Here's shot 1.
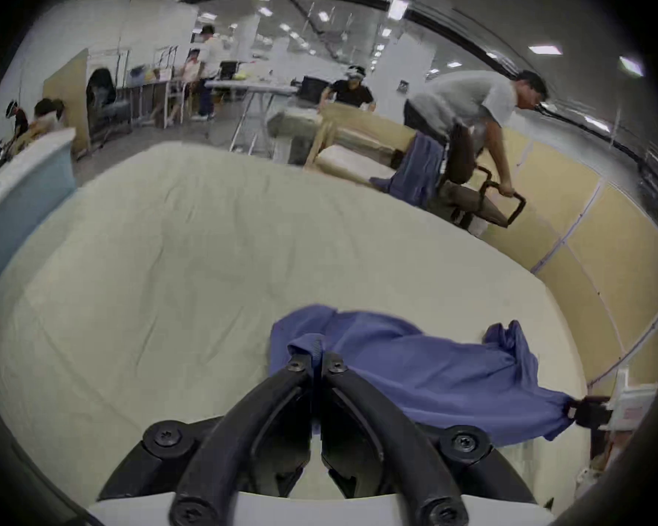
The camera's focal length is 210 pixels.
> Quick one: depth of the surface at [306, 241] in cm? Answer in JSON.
{"answer_cm": 37}
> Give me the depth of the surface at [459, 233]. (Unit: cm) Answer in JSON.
{"answer_cm": 65}
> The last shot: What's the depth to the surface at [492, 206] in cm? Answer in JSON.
{"answer_cm": 94}
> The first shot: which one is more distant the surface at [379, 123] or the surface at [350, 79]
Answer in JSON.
{"answer": "surface at [350, 79]"}
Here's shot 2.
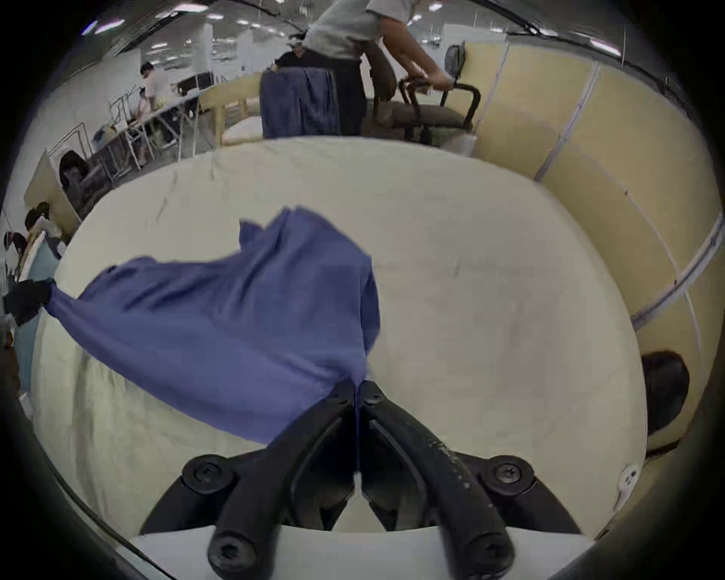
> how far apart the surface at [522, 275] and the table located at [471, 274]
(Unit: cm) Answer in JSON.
{"answer_cm": 12}
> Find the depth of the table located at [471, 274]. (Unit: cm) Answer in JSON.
{"answer_cm": 28}
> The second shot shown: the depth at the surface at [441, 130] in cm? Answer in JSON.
{"answer_cm": 125}
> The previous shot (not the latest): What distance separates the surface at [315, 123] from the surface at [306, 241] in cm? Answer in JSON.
{"answer_cm": 141}
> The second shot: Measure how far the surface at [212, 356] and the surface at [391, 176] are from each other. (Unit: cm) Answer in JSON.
{"answer_cm": 44}
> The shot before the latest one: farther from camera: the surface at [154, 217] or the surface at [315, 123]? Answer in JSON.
{"answer": "surface at [315, 123]"}
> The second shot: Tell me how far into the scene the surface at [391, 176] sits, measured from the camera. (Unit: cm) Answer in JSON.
{"answer_cm": 40}
